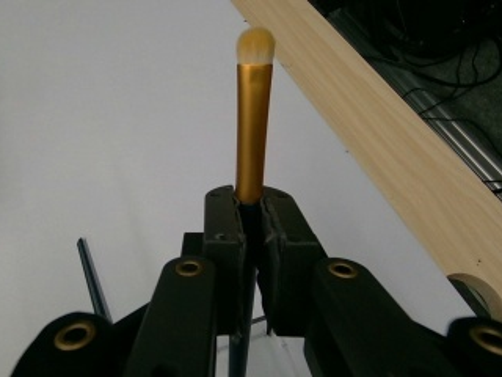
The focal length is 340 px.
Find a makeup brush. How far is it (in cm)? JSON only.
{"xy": [256, 40], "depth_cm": 7.9}
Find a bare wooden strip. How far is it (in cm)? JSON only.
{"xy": [480, 245], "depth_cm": 29.2}
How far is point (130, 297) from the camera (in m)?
0.258
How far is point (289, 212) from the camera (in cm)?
9.0
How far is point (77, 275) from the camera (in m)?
0.269
